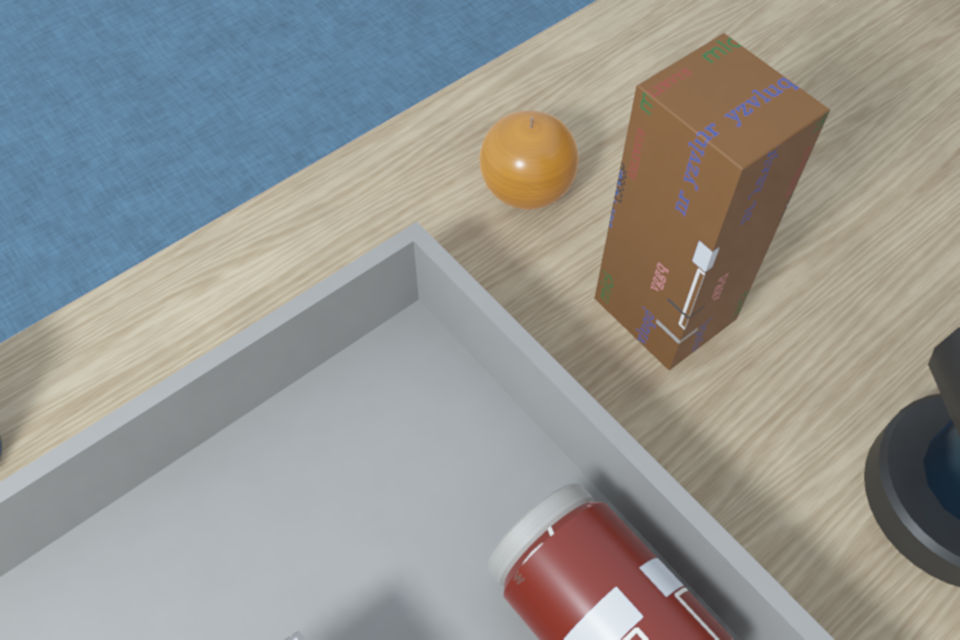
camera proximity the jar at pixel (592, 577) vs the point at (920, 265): the jar at pixel (592, 577)
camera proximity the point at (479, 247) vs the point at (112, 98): the point at (479, 247)
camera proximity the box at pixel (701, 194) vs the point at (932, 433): the box at pixel (701, 194)
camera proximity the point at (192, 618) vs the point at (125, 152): the point at (192, 618)
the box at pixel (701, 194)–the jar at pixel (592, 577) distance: 0.220 meters
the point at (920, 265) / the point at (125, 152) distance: 1.562 meters
